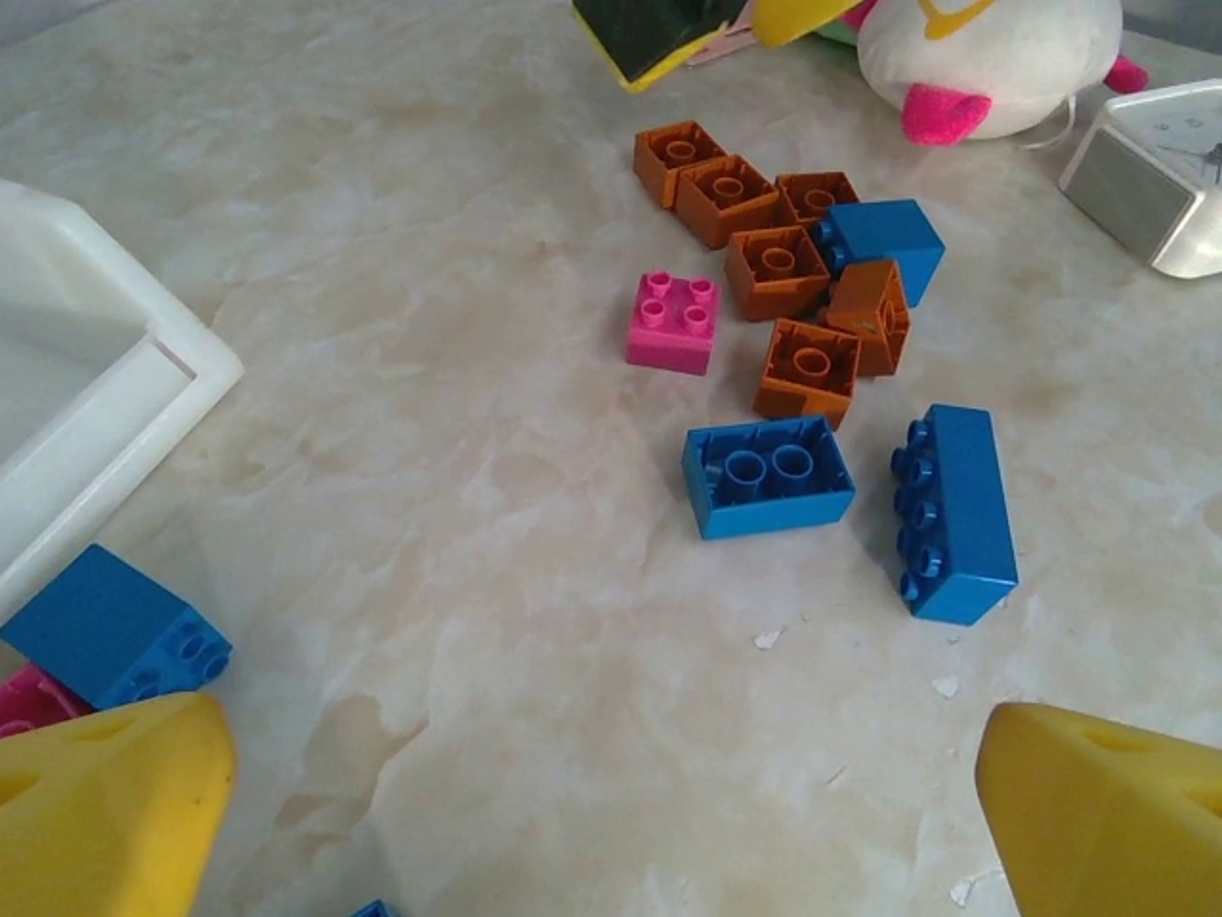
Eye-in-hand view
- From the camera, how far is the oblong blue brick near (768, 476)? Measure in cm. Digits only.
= 24.6
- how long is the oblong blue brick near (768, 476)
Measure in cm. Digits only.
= 5.1
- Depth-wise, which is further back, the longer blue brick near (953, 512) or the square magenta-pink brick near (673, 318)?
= square magenta-pink brick
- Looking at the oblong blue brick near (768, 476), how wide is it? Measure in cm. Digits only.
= 3.6
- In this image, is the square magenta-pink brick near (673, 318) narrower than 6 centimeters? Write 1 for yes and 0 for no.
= 1
